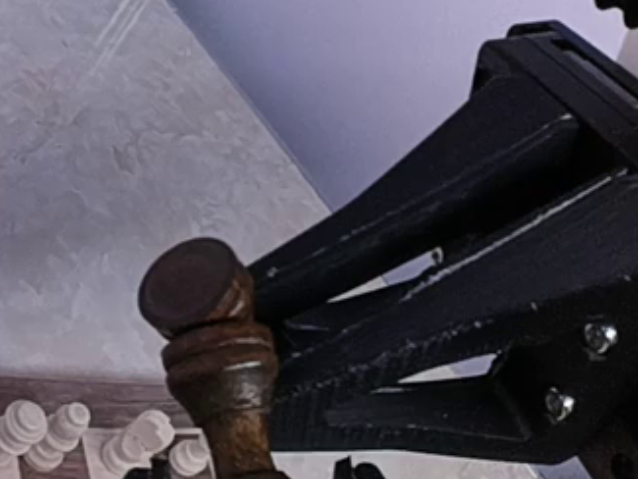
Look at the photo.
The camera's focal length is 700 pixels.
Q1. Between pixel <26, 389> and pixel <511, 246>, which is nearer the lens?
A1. Pixel <511, 246>.

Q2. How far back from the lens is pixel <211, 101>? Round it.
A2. 56 centimeters.

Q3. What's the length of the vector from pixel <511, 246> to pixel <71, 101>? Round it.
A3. 40 centimeters.

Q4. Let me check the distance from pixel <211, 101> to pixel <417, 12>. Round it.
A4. 20 centimeters.

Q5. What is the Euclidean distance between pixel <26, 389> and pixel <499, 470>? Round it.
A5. 37 centimeters.

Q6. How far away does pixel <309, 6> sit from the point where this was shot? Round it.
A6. 64 centimeters.

